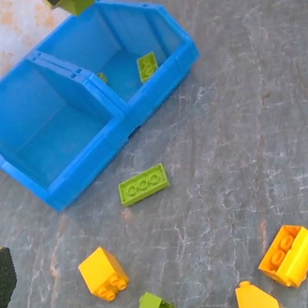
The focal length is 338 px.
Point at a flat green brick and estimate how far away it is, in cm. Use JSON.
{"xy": [142, 185], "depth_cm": 42.8}
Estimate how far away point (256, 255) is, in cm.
32.7
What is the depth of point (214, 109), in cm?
47.1
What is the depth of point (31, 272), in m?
0.43
